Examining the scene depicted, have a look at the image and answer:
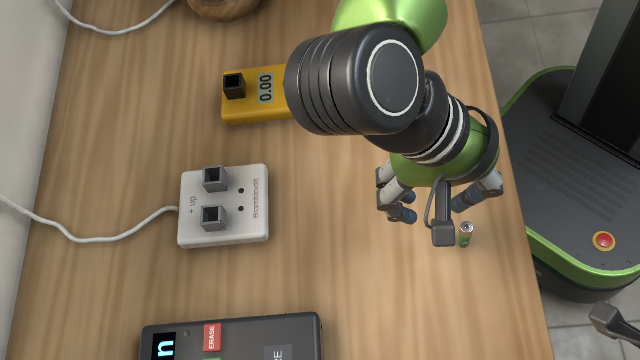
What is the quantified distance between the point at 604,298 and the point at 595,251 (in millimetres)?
203

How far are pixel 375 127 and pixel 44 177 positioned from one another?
58.9cm

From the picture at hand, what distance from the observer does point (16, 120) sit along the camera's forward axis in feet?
2.48

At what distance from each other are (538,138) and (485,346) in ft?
3.04

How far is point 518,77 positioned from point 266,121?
1.26 metres

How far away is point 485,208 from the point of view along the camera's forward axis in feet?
2.24

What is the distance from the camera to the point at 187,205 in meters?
0.72

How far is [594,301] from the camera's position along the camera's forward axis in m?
1.43

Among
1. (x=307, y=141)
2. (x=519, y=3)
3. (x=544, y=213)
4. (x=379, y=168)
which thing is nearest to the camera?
(x=379, y=168)

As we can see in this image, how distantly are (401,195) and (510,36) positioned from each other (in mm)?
1537

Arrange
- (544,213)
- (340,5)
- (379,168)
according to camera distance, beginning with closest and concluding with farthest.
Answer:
(340,5) < (379,168) < (544,213)

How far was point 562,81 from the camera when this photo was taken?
4.872 ft

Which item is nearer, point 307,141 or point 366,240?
point 366,240

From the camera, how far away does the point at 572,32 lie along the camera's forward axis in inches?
73.05

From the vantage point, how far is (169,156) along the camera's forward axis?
30.62 inches

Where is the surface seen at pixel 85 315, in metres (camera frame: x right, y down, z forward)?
(-0.280, 0.162, 0.694)

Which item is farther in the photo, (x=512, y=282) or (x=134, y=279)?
(x=134, y=279)

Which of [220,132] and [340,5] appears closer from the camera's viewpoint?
[340,5]

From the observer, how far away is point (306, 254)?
689 mm

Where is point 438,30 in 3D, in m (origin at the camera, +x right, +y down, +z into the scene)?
(0.083, -0.104, 0.405)

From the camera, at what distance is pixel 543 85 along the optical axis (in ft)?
4.88

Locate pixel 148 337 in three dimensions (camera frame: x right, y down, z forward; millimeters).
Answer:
(-187, 172, 635)

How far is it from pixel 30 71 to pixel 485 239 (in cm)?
64.1
